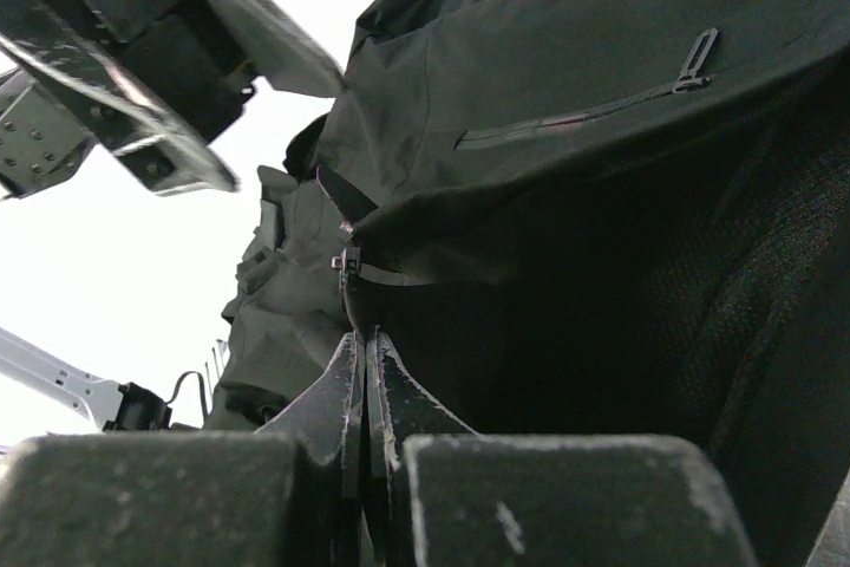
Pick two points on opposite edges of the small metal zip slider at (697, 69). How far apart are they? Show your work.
Actual size ≈ 2.7 cm
Edge pixels: (687, 90), (717, 31)
Size in pixels = √((717 - 687)² + (90 - 31)²) = 66 px
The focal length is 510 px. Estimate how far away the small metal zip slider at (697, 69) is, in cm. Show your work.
Distance from the camera = focal length × actual size / size in pixels = 510 × 2.7 / 66 = 20.9 cm
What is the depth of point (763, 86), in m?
0.18
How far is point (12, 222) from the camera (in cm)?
75.2
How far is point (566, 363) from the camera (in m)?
0.23
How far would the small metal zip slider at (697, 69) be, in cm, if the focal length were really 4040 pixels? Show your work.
Distance from the camera = focal length × actual size / size in pixels = 4040 × 2.7 / 66 = 165.3 cm
